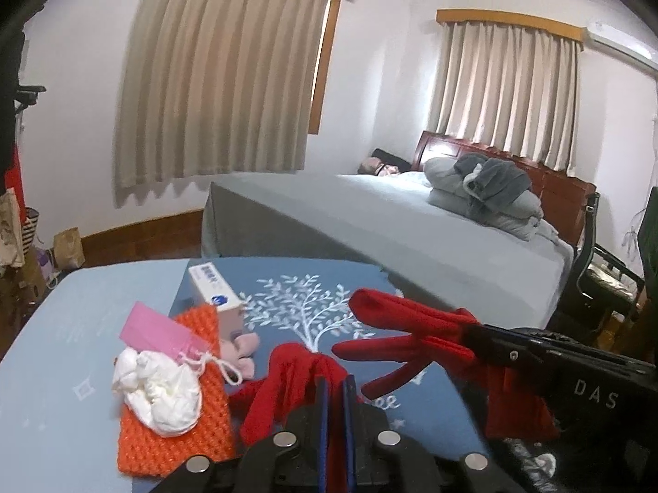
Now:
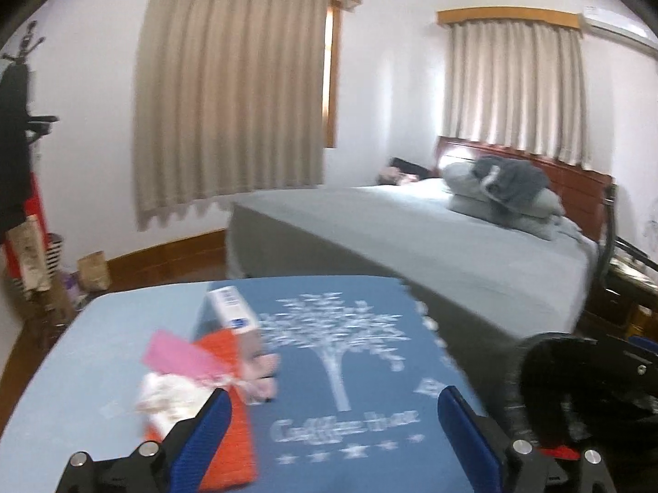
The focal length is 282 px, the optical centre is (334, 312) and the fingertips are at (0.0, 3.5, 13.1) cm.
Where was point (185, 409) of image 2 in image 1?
[162, 388]
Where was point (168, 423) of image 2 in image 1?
[146, 403]
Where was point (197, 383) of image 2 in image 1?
[175, 361]
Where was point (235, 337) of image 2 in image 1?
[215, 315]
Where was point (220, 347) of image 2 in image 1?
[200, 324]
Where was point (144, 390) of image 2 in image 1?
[121, 368]
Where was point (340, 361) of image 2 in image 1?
[319, 344]
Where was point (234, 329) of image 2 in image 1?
[215, 306]
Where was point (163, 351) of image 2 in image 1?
[141, 326]
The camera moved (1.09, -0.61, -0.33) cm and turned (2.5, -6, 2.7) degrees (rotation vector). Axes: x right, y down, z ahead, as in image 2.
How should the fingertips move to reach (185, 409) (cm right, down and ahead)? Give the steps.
Match in image 1: (162, 388)
Lens distortion: too large to triangulate
Depth ≈ 17.1 cm
Right of the camera ≈ -10.6 cm
Down from the camera ≈ 6.8 cm
Offset = (right, down, depth) − fingertips = (-10.6, 6.8, 17.1) − (0.0, 3.5, 13.1) = (-10.6, 3.3, 4.0) cm
Is that point where the fingertips would close? no
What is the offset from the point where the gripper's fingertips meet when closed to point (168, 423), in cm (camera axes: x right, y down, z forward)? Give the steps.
Match in image 1: (146, 403)
Lens distortion: too large to triangulate
Depth ≈ 16.5 cm
Right of the camera ≈ -11.9 cm
Down from the camera ≈ 7.9 cm
Offset = (right, down, depth) − fingertips = (-11.9, 7.9, 16.5) − (0.0, 3.5, 13.1) = (-11.9, 4.4, 3.4) cm
Is that point where the fingertips would close? no
